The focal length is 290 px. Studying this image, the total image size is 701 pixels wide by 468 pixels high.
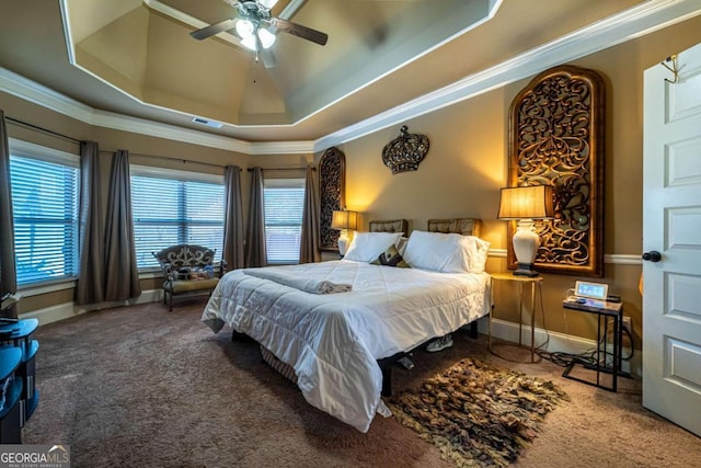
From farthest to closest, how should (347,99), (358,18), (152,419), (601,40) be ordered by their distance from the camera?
(347,99) → (358,18) → (601,40) → (152,419)

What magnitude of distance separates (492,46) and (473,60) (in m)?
0.24

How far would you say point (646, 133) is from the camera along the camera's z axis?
6.09 feet

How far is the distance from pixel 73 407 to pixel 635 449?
3.27m

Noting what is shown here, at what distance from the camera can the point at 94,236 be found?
3.98 metres

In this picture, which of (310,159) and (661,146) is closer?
(661,146)

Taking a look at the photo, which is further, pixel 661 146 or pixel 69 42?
pixel 69 42

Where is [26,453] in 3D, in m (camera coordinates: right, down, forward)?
(-1.51, 1.02, 1.34)

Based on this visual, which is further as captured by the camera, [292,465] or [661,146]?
[661,146]

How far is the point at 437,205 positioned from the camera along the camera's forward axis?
143 inches

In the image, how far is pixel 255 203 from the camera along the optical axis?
216 inches

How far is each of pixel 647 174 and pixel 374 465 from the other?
7.82ft

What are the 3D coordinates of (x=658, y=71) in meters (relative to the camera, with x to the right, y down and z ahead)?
(1.92, -1.01, 1.79)

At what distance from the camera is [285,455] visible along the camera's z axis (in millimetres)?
1459

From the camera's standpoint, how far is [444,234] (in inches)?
130

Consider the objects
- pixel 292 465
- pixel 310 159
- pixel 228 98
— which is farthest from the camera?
pixel 310 159

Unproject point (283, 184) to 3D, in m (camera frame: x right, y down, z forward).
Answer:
(-1.31, -0.96, 5.60)

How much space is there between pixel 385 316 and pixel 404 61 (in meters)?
2.60

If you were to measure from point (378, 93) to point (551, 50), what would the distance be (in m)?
1.80

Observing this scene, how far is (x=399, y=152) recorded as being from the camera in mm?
4059

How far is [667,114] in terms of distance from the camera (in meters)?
1.75

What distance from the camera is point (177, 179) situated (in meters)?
4.85

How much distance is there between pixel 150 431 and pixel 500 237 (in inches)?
129
